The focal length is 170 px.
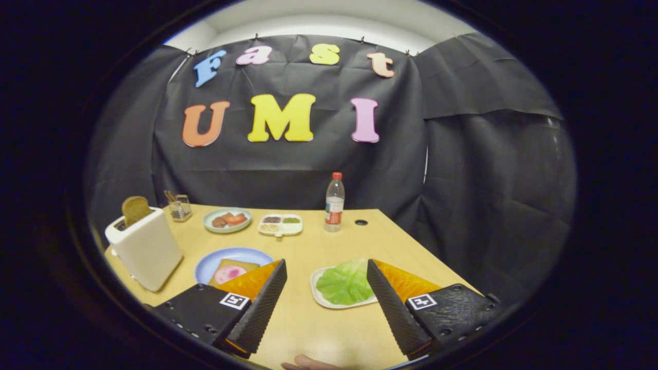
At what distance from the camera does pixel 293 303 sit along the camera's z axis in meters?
0.236

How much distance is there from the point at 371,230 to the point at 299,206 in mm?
454

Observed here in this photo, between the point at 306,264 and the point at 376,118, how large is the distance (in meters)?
0.889

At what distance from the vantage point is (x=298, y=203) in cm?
88.4

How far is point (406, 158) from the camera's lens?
91.1 centimetres

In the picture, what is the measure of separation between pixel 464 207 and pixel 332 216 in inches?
27.47

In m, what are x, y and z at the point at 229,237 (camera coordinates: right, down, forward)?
(-0.352, 0.187, 0.451)

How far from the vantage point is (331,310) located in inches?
8.95

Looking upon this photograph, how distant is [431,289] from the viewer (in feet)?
0.250

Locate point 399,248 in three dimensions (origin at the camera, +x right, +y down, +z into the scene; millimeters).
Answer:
(206, 214, 457)

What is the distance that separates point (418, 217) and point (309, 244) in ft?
2.618

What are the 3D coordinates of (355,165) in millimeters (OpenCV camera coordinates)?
(121, -149, 910)

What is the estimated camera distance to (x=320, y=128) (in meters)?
0.829

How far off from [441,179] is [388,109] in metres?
0.562

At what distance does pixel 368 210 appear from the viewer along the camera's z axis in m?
0.776

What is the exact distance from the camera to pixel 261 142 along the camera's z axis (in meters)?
0.783

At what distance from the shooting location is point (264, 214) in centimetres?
67.7

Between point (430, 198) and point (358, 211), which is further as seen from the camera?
point (430, 198)

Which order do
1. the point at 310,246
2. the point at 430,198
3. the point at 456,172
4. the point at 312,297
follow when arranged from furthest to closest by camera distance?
1. the point at 430,198
2. the point at 456,172
3. the point at 310,246
4. the point at 312,297

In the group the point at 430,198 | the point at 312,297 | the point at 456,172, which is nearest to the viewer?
the point at 312,297

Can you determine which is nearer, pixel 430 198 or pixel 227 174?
pixel 227 174

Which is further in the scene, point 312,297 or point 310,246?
point 310,246

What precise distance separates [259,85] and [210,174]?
0.649 meters
